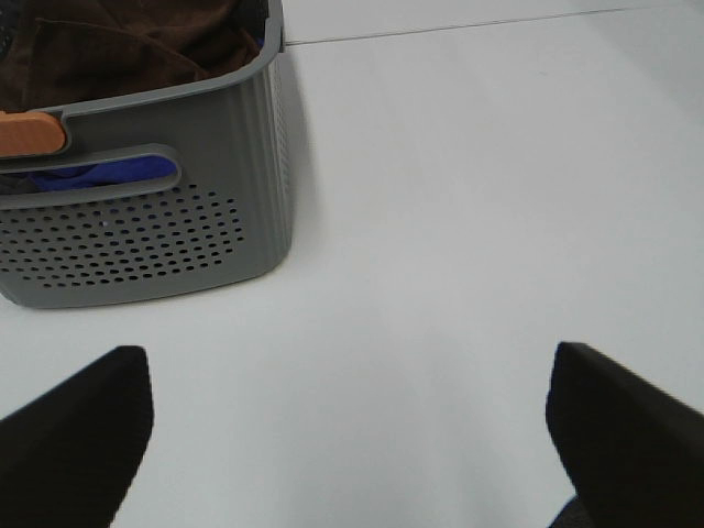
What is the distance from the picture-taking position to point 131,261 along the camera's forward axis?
386 millimetres

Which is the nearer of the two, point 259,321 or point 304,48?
point 259,321

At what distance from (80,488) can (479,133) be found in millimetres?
532

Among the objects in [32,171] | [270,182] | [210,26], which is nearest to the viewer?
[32,171]

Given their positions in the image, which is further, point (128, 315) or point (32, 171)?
point (128, 315)

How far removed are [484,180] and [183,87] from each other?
317 millimetres

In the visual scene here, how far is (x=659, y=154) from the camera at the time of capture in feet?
1.764

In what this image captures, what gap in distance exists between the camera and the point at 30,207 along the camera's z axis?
32.7 centimetres

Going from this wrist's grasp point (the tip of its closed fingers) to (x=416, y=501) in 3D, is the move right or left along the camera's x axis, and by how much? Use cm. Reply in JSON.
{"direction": "right", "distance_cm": 4.1}

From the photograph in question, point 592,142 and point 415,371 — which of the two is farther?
point 592,142

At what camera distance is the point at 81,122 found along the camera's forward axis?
28.6cm

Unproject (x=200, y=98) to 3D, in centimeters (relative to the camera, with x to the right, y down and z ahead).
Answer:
(-8.2, -7.8, 29.8)

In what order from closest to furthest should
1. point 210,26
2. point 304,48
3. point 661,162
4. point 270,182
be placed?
point 270,182 → point 210,26 → point 661,162 → point 304,48

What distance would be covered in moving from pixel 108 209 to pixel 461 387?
0.865 ft

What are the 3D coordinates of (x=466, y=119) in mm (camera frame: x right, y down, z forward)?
(126, -130, 585)

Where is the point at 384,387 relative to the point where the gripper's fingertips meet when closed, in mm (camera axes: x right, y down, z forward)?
(25, 72, 263)

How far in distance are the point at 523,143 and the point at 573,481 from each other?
0.485 metres

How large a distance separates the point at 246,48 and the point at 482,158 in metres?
0.247

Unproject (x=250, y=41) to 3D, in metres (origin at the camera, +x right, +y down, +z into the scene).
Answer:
(-0.089, -0.178, 0.489)

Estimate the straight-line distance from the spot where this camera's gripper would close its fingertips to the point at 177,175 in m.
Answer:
0.246

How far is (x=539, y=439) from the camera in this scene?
1.169ft

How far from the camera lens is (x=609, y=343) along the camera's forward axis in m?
0.401

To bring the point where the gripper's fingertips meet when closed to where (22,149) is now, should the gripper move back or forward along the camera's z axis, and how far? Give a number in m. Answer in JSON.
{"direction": "forward", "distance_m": 0.163}

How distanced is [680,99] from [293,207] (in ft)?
1.444

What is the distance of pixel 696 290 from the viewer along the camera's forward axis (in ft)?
1.409

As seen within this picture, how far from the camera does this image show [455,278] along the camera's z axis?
1.458ft

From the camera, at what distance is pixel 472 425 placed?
1.194ft
